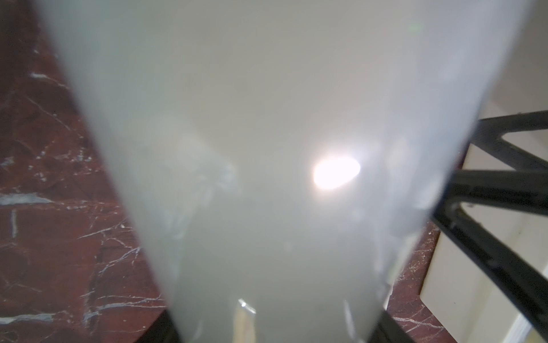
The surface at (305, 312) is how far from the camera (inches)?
2.9 inches
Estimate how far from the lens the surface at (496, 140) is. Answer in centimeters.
13.4 centimeters
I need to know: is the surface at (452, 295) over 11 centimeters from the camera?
yes
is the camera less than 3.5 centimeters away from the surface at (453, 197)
no
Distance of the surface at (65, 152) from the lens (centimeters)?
12.6 centimeters
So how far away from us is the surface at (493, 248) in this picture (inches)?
2.6 inches
